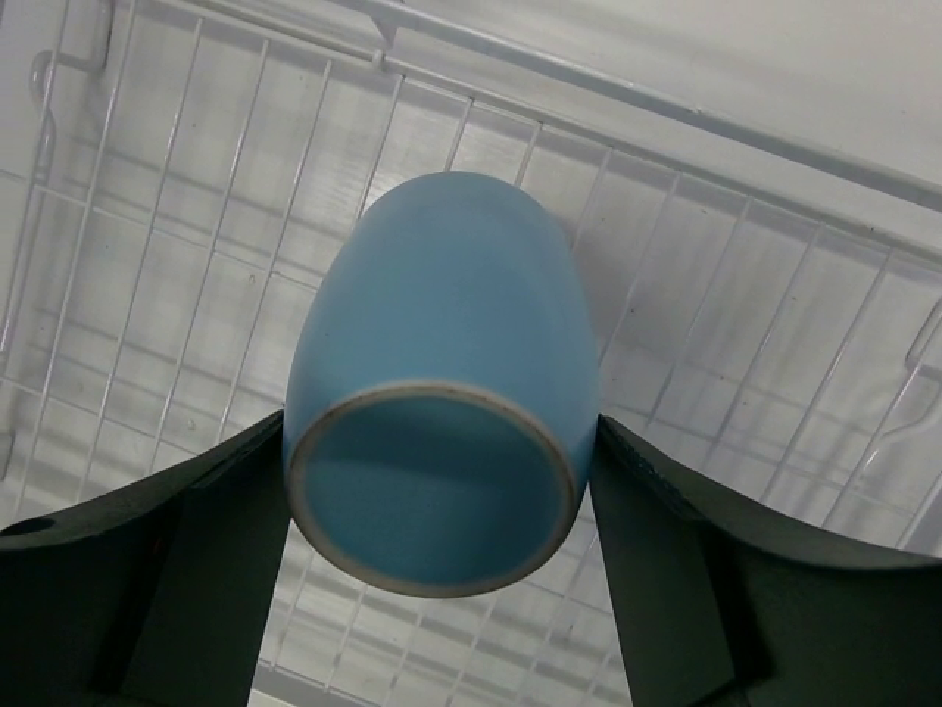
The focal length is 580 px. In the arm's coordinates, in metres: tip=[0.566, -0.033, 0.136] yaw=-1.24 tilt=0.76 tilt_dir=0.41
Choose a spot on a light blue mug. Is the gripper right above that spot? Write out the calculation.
Light blue mug: at (443, 370)
Going straight down, the gripper lands at: (446, 425)
Gap right in the image ≈ 0.005 m
Gap up in the image ≈ 0.021 m
Image right, in the arm's axes = (cos(yaw), sin(yaw)) = (cos(-1.24), sin(-1.24)) = (0.325, -0.946)
Image up, in the arm's axes = (-sin(yaw), cos(yaw)) = (0.946, 0.325)
Move = gap right × image right + gap up × image up = 0.005 × (0.325, -0.946) + 0.021 × (0.946, 0.325) = (0.021, 0.002) m
Goal = tip + move = (0.566, -0.033) + (0.021, 0.002) = (0.587, -0.031) m
Length of the move = √(0.021² + 0.002²) = 0.021 m
Lined up (within 0.02 m)? 0.021 ≥ 0.02, so no
